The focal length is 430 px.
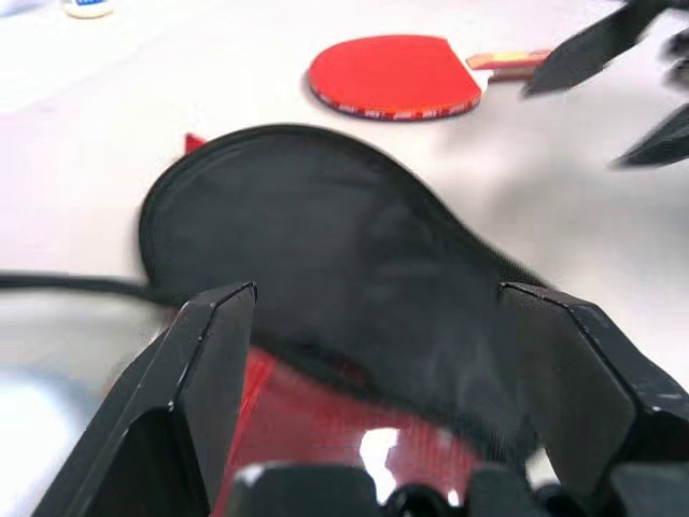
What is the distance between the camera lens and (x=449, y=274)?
23.7 cm

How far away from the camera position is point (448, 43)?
1.392ft

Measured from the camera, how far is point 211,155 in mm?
301

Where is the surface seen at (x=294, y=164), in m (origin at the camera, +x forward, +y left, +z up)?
(0.298, 0.035, 0.068)

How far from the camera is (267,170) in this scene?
293 millimetres

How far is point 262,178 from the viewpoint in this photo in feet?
0.943

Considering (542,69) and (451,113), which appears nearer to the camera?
(542,69)

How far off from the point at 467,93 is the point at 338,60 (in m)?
0.126

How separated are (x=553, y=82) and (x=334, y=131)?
0.507ft

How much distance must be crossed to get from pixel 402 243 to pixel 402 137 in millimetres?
115

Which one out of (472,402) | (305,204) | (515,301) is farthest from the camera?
(305,204)

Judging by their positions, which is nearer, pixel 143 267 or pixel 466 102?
pixel 143 267

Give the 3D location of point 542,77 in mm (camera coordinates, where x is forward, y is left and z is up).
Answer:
(227, -107, 99)

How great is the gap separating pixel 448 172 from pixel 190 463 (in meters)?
0.269

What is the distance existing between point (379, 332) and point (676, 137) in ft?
0.488

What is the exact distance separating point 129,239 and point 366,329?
5.86 inches

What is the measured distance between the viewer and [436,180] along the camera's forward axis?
0.291 meters

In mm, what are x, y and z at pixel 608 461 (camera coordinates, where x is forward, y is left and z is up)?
(64, -40, -31)

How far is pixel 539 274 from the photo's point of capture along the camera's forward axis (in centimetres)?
23.6

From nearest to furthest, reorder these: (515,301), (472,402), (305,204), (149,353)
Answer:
1. (149,353)
2. (515,301)
3. (472,402)
4. (305,204)

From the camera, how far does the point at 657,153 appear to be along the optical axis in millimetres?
168

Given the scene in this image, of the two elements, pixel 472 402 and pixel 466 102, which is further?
pixel 466 102

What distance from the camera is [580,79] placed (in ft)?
0.763
